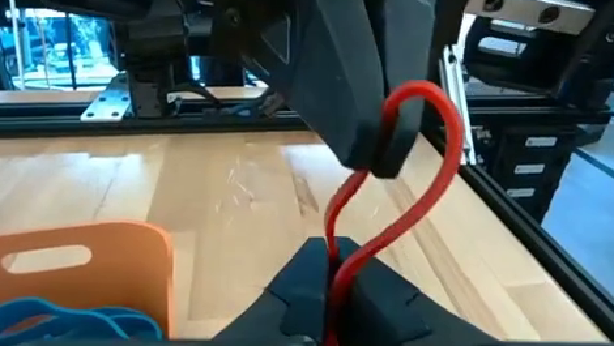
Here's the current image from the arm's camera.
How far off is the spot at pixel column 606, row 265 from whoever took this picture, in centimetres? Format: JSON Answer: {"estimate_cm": 167.3}
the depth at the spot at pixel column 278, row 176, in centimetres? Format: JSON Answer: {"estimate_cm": 45.0}
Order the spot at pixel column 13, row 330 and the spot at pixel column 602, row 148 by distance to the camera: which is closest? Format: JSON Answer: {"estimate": "spot at pixel column 13, row 330"}
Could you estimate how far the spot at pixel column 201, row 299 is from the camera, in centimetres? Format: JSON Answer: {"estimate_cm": 29.7}
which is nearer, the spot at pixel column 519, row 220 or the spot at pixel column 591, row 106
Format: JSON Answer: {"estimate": "spot at pixel column 519, row 220"}
